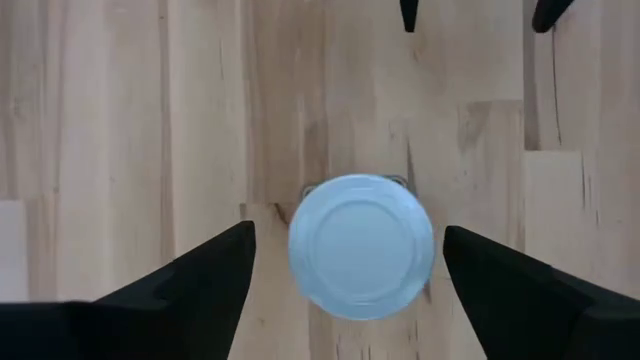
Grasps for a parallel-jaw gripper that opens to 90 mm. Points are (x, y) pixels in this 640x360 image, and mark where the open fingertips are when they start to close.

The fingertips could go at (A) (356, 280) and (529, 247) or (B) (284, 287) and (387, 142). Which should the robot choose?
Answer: B

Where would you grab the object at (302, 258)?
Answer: [[273, 246], [442, 213]]

